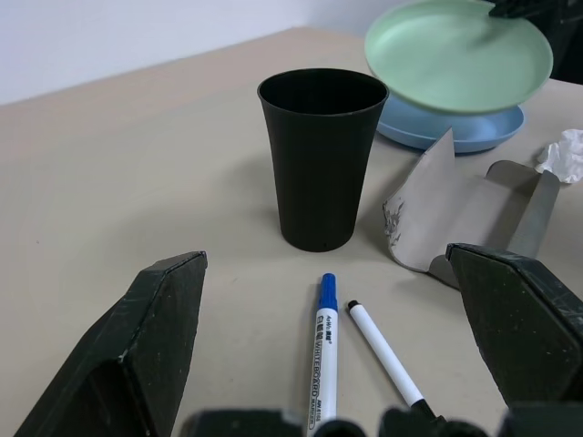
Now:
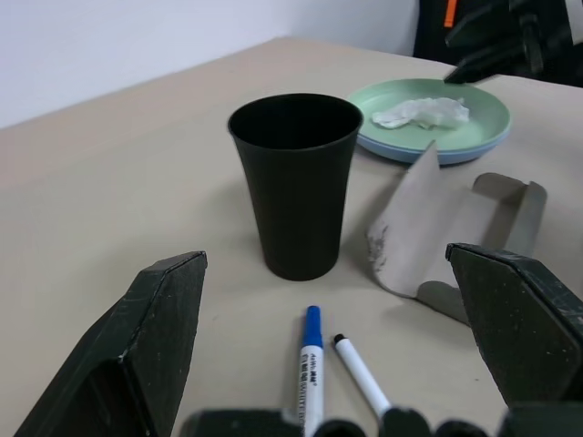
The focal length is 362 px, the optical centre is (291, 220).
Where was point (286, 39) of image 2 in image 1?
[304, 28]
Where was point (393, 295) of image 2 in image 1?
[406, 269]
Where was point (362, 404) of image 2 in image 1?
[375, 365]
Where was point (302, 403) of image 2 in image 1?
[318, 359]
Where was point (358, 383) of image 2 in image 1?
[371, 345]
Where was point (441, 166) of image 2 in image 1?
[456, 153]
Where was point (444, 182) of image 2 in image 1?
[459, 169]
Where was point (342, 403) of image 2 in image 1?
[355, 363]
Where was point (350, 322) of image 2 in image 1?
[364, 291]
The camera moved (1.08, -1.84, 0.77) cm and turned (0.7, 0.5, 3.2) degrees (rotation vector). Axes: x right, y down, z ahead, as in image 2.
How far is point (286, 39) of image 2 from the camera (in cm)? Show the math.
In image 1: (304, 28)
Lens distortion: small
Without the rotation = (304, 28) rotated by (-0.7, -0.5, -3.2) degrees = (290, 33)
Parallax in y = 33 - 39 = -6 px, too small to triangulate
Depth by eye: about 83.8 cm
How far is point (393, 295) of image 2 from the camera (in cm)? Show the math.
In image 1: (406, 269)
Lens distortion: small
Without the rotation = (406, 269) rotated by (-0.7, -0.5, -3.2) degrees = (405, 267)
Parallax in y = 267 - 295 = -28 px
Pixels from centre = 267 - 220 = 47 px
Depth = (focal length * move down - pixels from centre * move ahead) / parallax = (362 * (-1.84) - 47 * 0.77) / (-28) = (-666.08 - 36.19) / (-28) = -702.27 / (-28) = 25.1 cm
